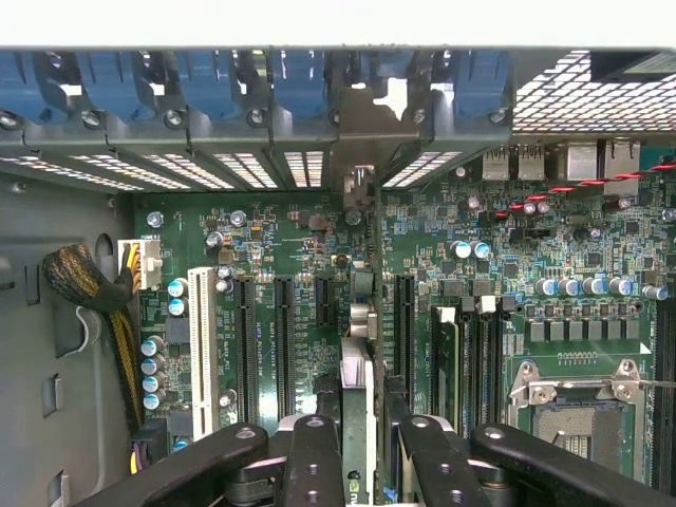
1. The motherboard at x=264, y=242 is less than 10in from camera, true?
Yep
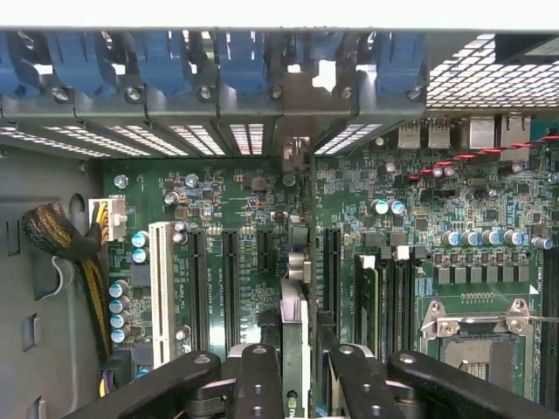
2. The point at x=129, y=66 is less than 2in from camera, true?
Nope
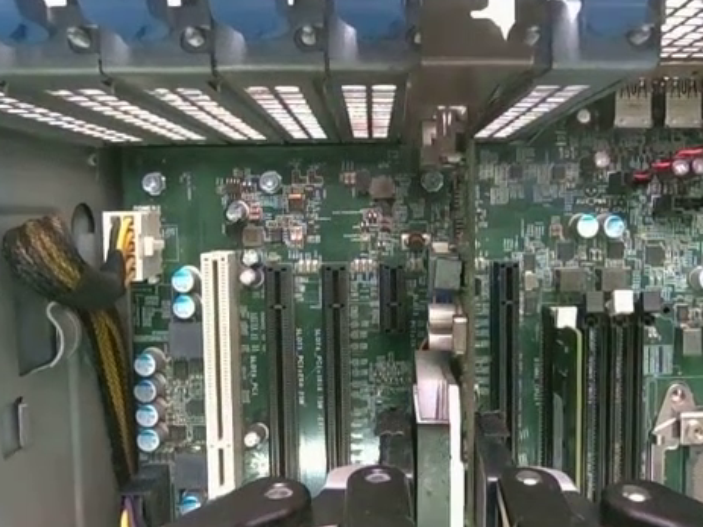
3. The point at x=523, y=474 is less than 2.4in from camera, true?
Nope
